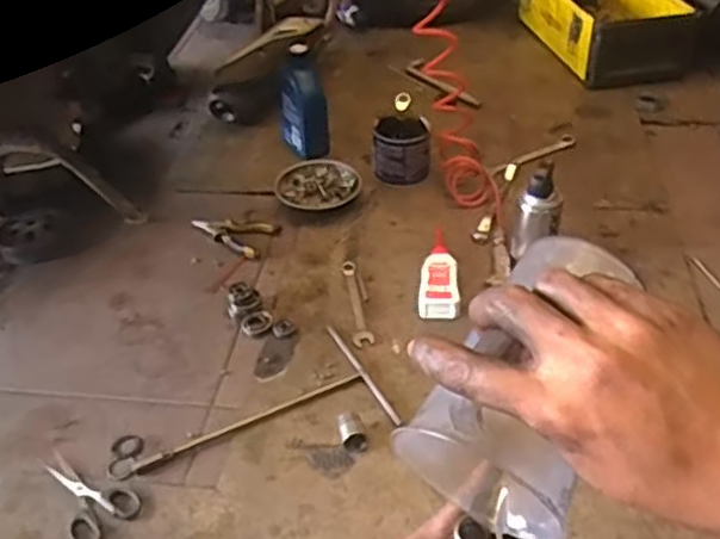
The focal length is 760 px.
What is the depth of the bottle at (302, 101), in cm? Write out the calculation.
Edges: (300, 43), (307, 160)
True span across the view ≈ 22.5 cm
Span in the image = √((307 − 300)² + (160 − 43)²) = 117 px
Distance = focal length × true span / span in the image = 760 × 22.5 / 117 = 146.2 cm
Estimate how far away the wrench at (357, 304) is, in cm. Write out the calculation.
Edges: (347, 260), (362, 347)
True span across the view ≈ 13.4 cm
Span in the image = √((362 − 347)² + (347 − 260)²) = 88 px
Distance = focal length × true span / span in the image = 760 × 13.4 / 88 = 115.7 cm
